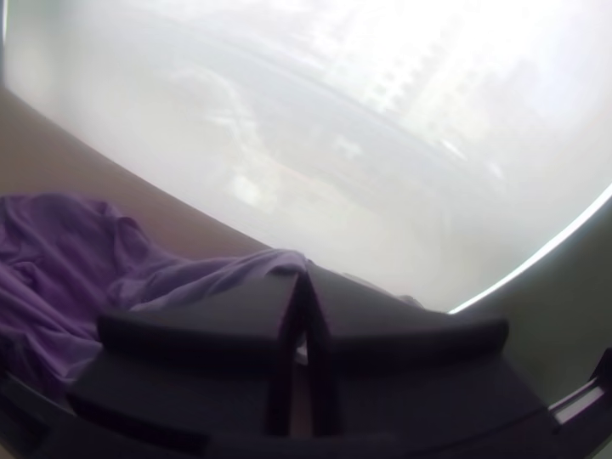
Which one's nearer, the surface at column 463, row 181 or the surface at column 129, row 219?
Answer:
the surface at column 129, row 219
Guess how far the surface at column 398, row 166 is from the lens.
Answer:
0.542 metres
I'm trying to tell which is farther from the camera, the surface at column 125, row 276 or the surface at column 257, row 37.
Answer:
the surface at column 257, row 37
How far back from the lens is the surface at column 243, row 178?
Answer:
0.653 metres
